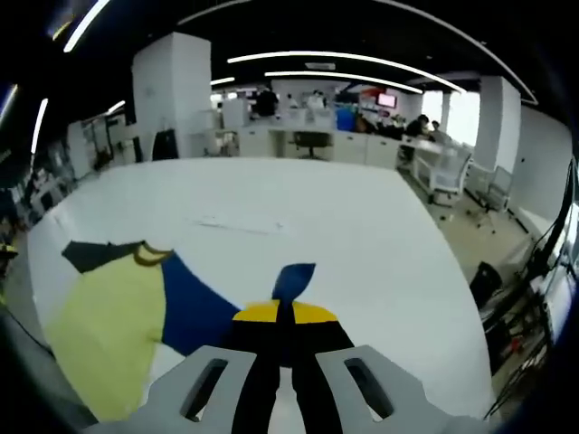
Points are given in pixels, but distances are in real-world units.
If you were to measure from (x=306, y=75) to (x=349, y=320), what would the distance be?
666.0 cm

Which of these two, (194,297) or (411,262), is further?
(411,262)

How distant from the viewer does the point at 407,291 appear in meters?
0.295

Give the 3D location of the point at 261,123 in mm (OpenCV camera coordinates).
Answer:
(-346, -1312, 2430)

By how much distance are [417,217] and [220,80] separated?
22.223 feet

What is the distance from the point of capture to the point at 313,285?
0.329 meters

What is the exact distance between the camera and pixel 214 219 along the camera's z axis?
0.511 metres

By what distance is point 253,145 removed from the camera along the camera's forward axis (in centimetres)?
226.4

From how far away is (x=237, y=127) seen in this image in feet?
7.325

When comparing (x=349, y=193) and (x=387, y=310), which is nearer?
(x=387, y=310)

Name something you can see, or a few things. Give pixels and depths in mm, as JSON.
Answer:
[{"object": "blue sleeve", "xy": [199, 307], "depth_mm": 280}, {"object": "cuff", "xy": [293, 278], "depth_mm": 136}]

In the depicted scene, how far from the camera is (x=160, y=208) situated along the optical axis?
0.573 metres

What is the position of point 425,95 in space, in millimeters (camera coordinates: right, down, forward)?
(4290, -3754, 3782)

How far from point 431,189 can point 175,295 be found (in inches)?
80.63

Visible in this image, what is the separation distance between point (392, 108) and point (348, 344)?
17.419 feet

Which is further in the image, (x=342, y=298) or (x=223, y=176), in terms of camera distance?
(x=223, y=176)

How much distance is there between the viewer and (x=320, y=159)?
3067mm

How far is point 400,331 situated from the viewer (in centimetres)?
23.0
